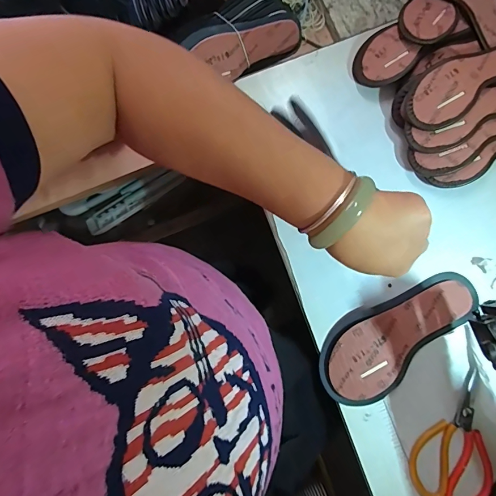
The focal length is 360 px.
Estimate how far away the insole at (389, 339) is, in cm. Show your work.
Opposite edges: (327, 393), (457, 273)
True size: about 26.0 cm
Size in pixels = sqrt((457 - 327)^2 + (393 - 273)^2) = 177 px
Depth = focal length * true size / size in pixels = 360 * 26.0 / 177 = 52.9 cm
